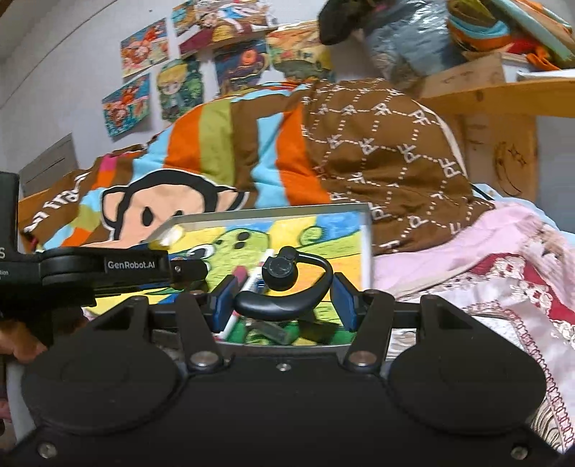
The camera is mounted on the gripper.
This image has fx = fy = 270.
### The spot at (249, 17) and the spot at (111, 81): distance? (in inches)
48.5 in

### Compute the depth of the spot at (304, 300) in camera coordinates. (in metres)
0.122 m

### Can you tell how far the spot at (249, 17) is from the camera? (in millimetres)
1359 mm

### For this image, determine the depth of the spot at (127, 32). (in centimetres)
144.4 cm

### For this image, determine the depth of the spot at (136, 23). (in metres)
1.415 m

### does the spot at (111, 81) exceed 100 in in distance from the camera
no

